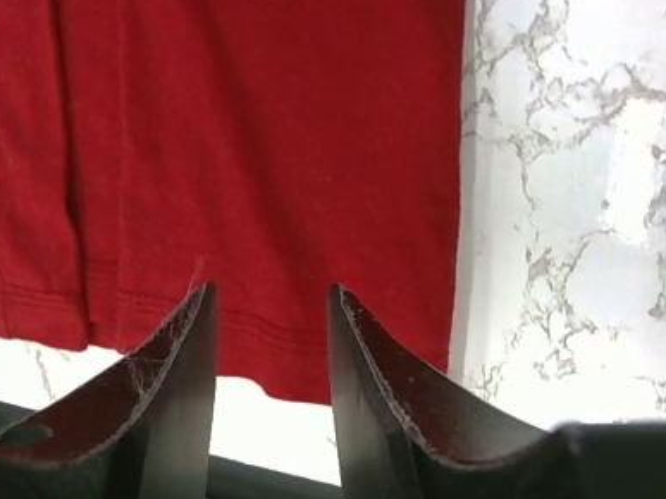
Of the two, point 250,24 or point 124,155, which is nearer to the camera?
point 250,24

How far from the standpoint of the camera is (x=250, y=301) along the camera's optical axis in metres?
0.233

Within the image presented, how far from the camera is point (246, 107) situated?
8.44 inches

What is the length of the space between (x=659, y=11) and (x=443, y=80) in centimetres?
5.9

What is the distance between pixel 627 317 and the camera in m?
0.207

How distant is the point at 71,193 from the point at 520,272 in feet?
0.528

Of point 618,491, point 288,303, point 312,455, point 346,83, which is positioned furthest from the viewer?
point 312,455

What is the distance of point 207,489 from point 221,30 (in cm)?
17.7

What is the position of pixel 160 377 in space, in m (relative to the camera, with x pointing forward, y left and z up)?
(0.094, 0.024, -0.018)

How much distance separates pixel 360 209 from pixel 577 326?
0.074m

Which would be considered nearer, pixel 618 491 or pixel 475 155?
pixel 618 491

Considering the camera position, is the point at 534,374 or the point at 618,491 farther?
the point at 534,374

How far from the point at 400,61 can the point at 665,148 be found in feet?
0.253

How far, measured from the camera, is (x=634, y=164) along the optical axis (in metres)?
0.195

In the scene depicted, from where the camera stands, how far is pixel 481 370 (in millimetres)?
223

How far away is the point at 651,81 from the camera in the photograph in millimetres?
188

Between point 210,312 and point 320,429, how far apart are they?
12.7cm

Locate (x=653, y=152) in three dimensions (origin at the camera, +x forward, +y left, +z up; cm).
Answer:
(19.3, -8.9, 2.7)

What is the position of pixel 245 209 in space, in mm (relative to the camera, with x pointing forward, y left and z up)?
(224, 30, 14)

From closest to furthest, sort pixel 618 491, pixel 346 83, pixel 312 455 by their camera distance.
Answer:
pixel 618 491, pixel 346 83, pixel 312 455

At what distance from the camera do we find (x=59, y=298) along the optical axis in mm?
252

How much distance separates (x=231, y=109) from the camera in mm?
216

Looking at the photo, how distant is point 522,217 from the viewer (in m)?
0.207
